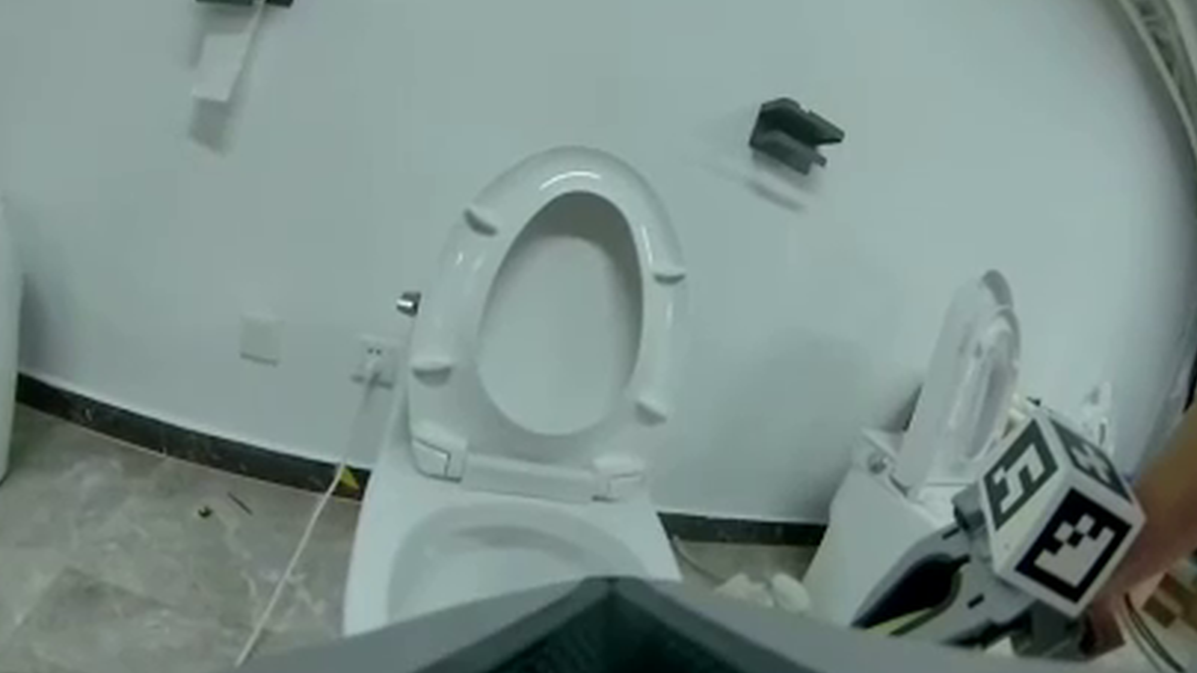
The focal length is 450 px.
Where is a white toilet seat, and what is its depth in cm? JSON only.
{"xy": [463, 428], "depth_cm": 54.5}
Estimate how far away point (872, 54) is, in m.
0.892
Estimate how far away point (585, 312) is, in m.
0.621
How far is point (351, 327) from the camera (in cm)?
82.9
